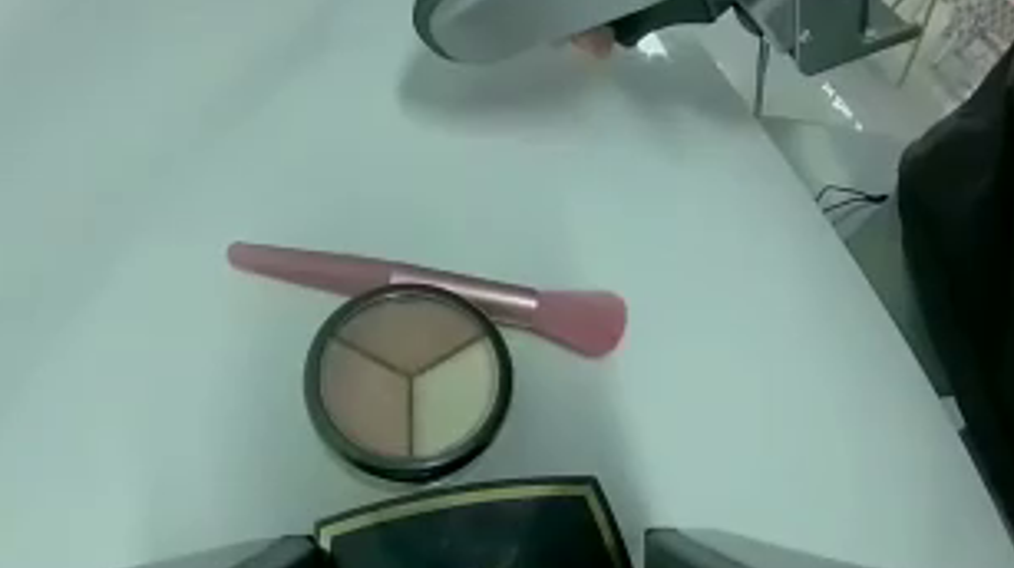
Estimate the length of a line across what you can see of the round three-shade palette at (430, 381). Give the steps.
Actual size ≈ 4.7 cm
Edge pixels: (305, 381), (510, 381)
Apparent size = 510 − 305 = 205 px
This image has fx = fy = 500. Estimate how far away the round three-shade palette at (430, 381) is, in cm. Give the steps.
Distance = focal length × actual size ÷ apparent size = 500 × 4.7 ÷ 205 = 11.5 cm
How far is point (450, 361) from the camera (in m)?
0.12
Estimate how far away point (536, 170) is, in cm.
17.6
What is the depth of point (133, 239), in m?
0.14
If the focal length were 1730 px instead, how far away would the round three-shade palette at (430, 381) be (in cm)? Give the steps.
Distance = focal length × actual size ÷ apparent size = 1730 × 4.7 ÷ 205 = 39.7 cm
